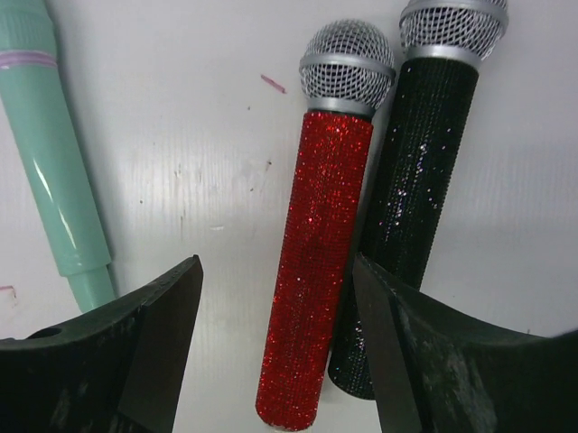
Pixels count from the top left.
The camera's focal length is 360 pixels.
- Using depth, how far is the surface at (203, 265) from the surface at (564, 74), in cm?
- Around 24.6 cm.
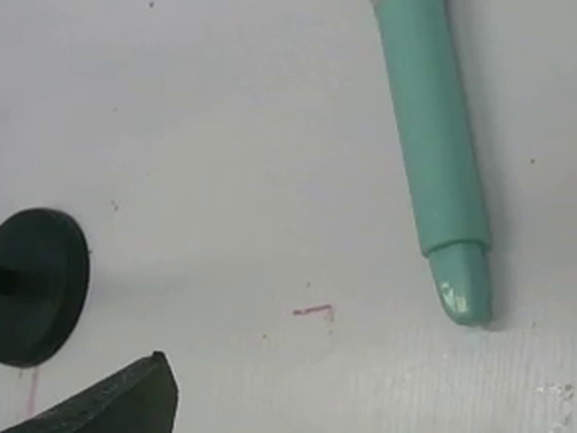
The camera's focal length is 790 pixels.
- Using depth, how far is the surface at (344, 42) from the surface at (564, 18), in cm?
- Around 13.1 cm.
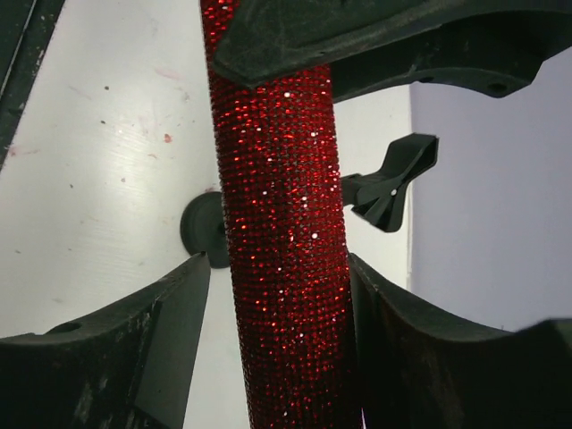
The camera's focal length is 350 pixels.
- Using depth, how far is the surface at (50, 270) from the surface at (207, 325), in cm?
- Around 36.8 cm.
